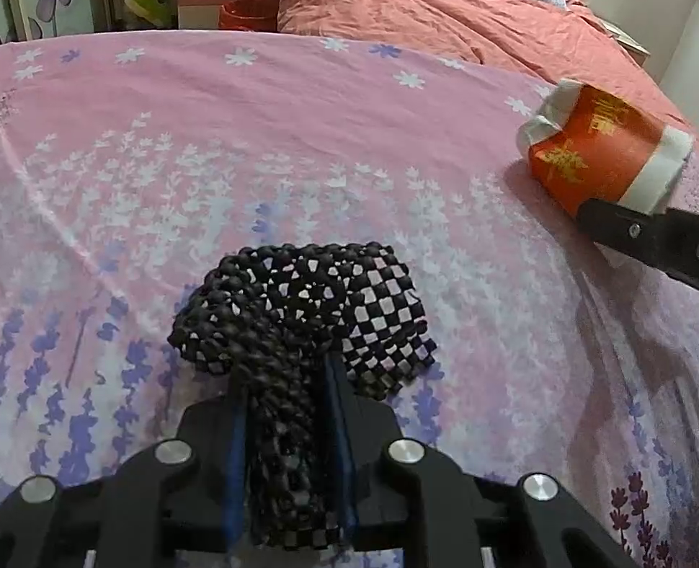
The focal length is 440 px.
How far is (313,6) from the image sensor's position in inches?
39.77

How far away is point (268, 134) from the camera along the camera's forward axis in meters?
0.20

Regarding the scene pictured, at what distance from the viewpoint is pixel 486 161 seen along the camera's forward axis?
0.22 m

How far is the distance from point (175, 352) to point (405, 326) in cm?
6.9

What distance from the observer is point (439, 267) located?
167 millimetres

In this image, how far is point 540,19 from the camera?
53.27 inches

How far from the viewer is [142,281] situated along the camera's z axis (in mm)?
138

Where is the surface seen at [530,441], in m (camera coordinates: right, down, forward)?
(0.060, 0.051, 0.130)

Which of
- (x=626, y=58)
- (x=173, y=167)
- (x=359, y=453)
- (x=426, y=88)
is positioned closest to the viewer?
(x=359, y=453)

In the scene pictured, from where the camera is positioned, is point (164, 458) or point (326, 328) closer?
point (164, 458)

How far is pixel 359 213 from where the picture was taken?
17.6cm

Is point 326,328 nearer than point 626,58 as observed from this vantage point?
Yes

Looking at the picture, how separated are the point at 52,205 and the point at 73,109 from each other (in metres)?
0.08

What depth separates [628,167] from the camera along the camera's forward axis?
0.576 ft

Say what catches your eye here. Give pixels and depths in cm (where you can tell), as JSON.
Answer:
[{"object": "coral duvet", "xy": [434, 4], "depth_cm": 118.5}, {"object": "pink flowered tablecloth", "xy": [2, 264], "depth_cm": 12.9}, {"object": "dented red paper cup", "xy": [597, 152], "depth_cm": 18.5}, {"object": "crumpled black checkered mesh scrap", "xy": [312, 300]}]

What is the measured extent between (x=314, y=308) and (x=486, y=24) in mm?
1379

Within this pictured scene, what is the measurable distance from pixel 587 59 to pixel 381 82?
1397 millimetres

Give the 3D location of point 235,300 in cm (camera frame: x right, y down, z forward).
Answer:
(-2.9, 0.4, 11.1)
